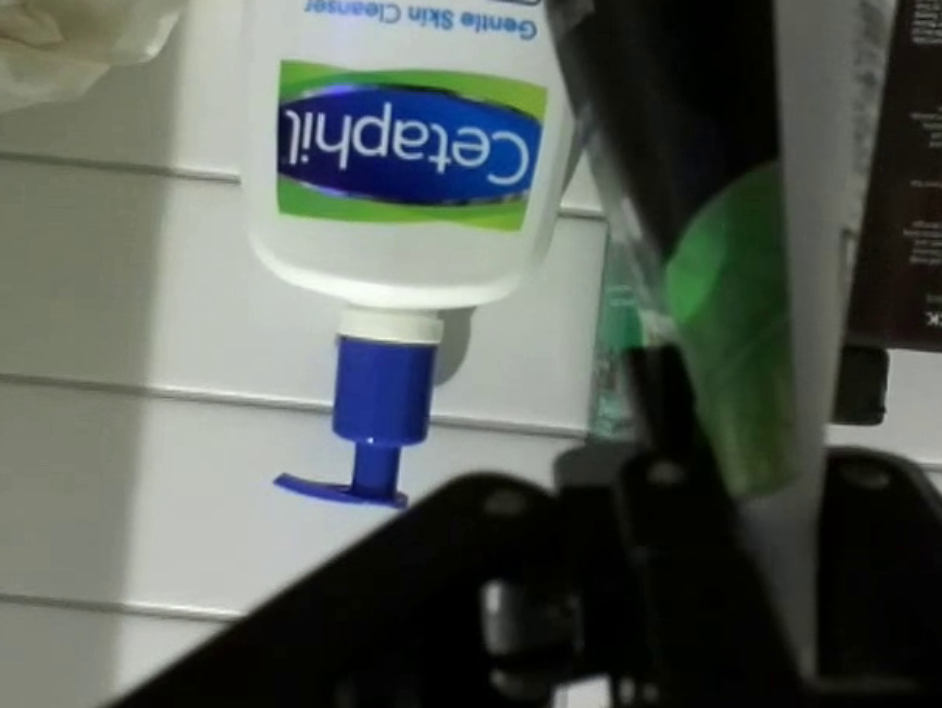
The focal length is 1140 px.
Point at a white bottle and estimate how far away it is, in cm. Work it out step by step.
Location: (404, 120)
Edges: (246, 157), (566, 157)
Size in pixels = 566 - 246 = 320 px
Actual size: about 9.5 cm
Depth = focal length * actual size / size in pixels = 1140 * 9.5 / 320 = 33.8 cm
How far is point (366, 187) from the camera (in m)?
0.332
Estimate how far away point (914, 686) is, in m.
0.098
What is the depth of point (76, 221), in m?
0.390
